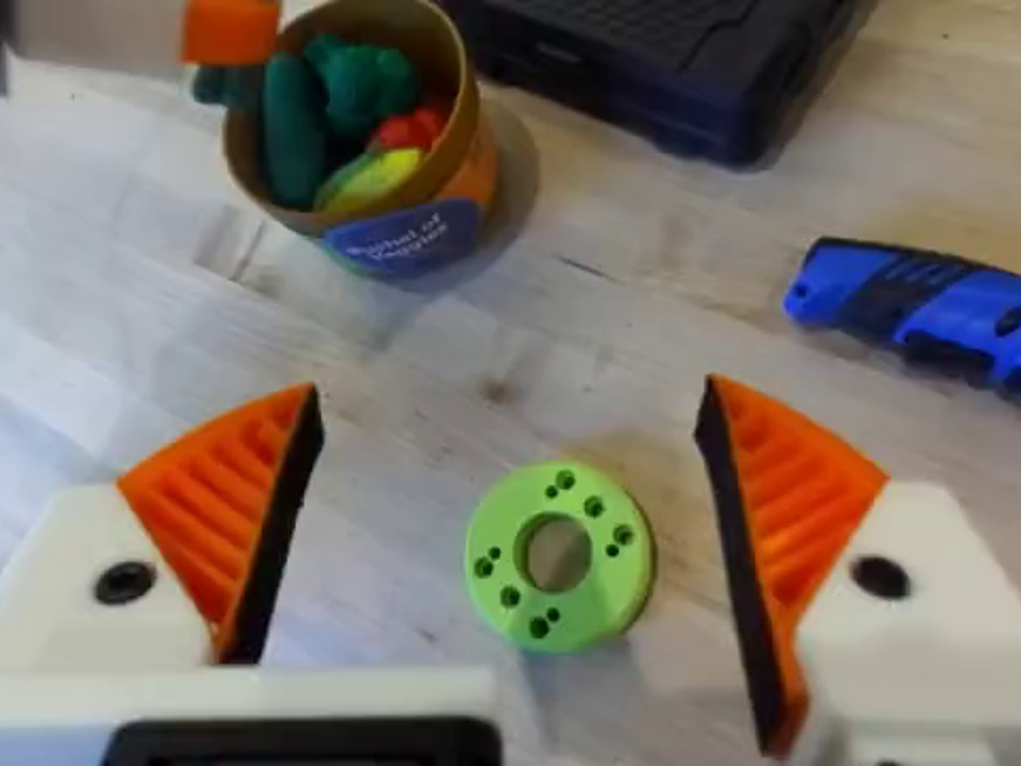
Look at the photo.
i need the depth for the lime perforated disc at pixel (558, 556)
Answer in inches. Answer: 14.9 in
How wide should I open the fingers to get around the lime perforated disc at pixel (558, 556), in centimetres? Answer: 8.9 cm
